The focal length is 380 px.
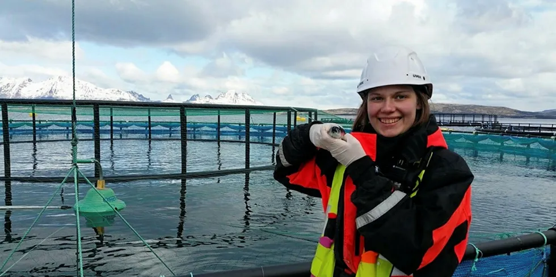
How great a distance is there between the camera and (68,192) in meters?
9.29

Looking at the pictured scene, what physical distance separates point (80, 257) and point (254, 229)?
4.45 meters

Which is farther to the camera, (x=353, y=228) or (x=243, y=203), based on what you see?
(x=243, y=203)

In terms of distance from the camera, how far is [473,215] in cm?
830

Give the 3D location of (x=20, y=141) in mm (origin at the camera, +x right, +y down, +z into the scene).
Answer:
(-12694, 168, 18922)

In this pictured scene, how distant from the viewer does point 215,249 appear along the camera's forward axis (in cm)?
582

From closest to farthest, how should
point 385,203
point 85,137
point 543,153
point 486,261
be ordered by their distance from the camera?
point 385,203 → point 486,261 → point 543,153 → point 85,137

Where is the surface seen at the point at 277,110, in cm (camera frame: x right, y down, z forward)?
(-3, -88, 1188)

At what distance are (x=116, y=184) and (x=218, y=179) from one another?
2.85 meters

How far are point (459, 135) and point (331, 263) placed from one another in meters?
25.5

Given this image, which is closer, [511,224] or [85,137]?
[511,224]

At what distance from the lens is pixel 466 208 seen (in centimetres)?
152

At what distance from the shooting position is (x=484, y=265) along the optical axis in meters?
2.58

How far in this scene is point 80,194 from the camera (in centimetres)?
909

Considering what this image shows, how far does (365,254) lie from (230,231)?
534 cm

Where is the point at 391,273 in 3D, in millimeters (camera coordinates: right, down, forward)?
(453, 540, 1530)

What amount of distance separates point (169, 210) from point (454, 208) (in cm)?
717

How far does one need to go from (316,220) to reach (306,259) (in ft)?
6.75

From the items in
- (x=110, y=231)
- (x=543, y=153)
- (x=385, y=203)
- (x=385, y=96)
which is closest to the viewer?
(x=385, y=203)

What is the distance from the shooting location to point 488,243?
8.45 feet

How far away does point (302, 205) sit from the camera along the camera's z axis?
8680mm

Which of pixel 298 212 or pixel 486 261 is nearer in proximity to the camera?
pixel 486 261

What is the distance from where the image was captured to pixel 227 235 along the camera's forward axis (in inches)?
254
